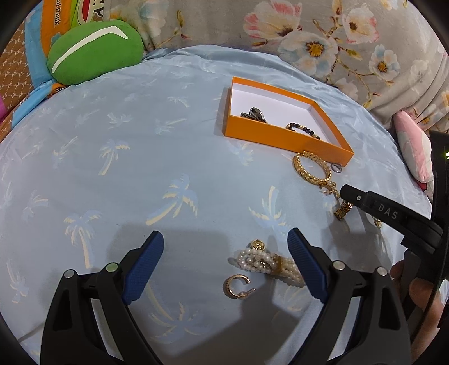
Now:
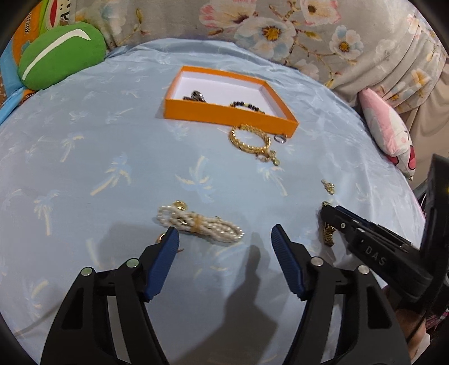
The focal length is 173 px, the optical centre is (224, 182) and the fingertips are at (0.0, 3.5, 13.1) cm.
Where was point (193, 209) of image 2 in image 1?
[273, 250]
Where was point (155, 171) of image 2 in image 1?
[226, 202]
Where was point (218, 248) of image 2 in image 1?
[295, 289]
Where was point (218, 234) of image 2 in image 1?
[297, 275]
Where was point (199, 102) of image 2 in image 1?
[261, 122]
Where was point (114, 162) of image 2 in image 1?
[173, 186]
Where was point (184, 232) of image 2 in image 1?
[263, 275]
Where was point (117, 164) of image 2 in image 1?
[177, 189]
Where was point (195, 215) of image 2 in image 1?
[277, 257]
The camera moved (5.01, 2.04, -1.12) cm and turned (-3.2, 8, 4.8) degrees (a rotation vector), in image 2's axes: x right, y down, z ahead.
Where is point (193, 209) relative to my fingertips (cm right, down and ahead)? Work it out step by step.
Match in image 1: (273, 250)
Lens distortion: small
Corrected for the turn = (273, 250) rotated by (3.2, -8, -4.8) degrees = (252, 234)
Disparity in x = 252 - 193 = 59 px
Pixels from centre = 252 - 224 = 28 px
Depth = (focal length · move right - pixels from centre · move ahead) / disparity = (173 · 5.01 - 28 · (-1.12)) / 59 = (866.73 - (-31.36)) / 59 = 898.09 / 59 = 15.2 cm
Right of the camera = (x - centre x) · depth / focal length = (193 - 224) · 15.2 / 173 = -2.7 cm
Down from the camera = (y - centre y) · depth / focal length = (209 - 182) · 15.2 / 173 = 2.4 cm
From the fingertips = (right, down, depth) - fingertips = (-2.7, 2.4, 15.2) - (0.0, 3.5, 13.1) = (-2.7, -1.1, 2.1) cm
Between the fingers? no
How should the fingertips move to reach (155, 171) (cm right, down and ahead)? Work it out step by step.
Match in image 1: (226, 202)
Lens distortion: too large to triangulate
Depth ≈ 16.2 cm
Right of the camera ≈ -6.8 cm
Down from the camera ≈ -1.1 cm
From the fingertips = (right, down, depth) - fingertips = (-6.8, -1.1, 16.2) - (0.0, 3.5, 13.1) = (-6.8, -4.6, 3.1) cm
Between the fingers? no
